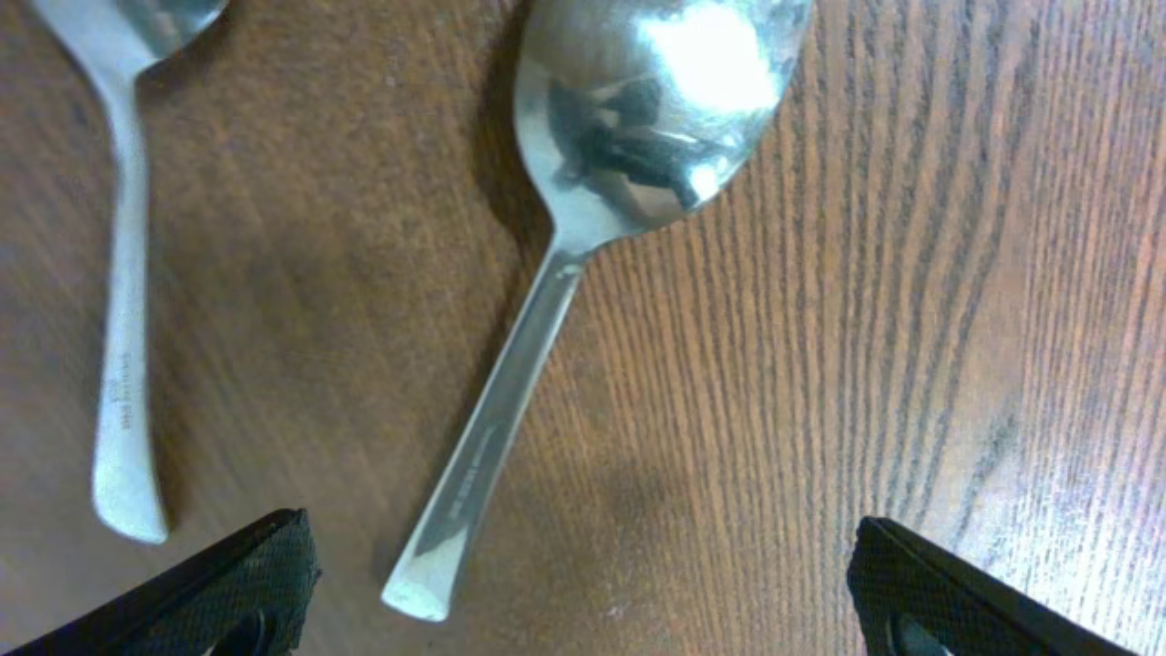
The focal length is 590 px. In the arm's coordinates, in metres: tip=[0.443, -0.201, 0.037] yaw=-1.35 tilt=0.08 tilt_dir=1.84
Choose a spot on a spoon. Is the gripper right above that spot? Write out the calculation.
Spoon: at (545, 347)
Where the gripper would land: (594, 401)
Gap right in the picture ≈ -0.011 m
Gap up in the picture ≈ 0.015 m
Picture right, in the arm's axes = (cos(yaw), sin(yaw)) = (cos(-1.35), sin(-1.35)) = (0.219, -0.976)
Picture up, in the arm's axes = (-sin(yaw), cos(yaw)) = (0.976, 0.219)
Move = gap right * picture right + gap up * picture up = -0.011 * (0.219, -0.976) + 0.015 * (0.976, 0.219) = (0.012, 0.014) m
New position = tip + move = (0.443, -0.201) + (0.012, 0.014) = (0.455, -0.187) m
Distance to move = sqrt(0.012^2 + 0.014^2) = 0.018 m
Lined up (within 0.02 m)? 0.018 < 0.02, so yes
